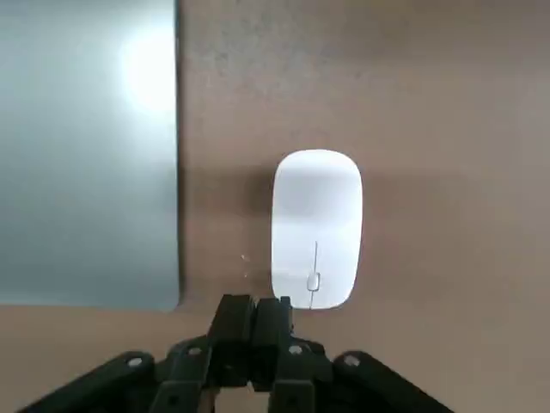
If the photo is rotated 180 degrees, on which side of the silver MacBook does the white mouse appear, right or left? left
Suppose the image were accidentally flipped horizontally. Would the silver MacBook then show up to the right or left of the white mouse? right
